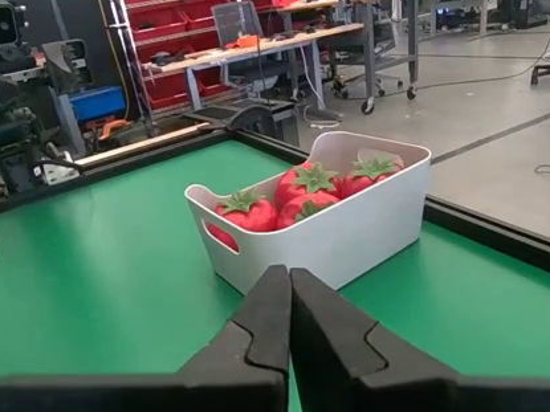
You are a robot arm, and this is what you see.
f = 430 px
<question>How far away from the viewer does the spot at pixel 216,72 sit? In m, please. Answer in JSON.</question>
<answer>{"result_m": 3.57}</answer>
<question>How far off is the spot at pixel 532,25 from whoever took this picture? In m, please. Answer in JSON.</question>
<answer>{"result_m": 4.91}</answer>
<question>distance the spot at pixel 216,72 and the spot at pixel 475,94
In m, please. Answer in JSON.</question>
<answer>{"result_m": 2.27}</answer>
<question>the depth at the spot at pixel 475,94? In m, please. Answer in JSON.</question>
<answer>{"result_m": 3.89}</answer>
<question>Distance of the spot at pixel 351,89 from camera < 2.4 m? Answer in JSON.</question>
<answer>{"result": false}</answer>
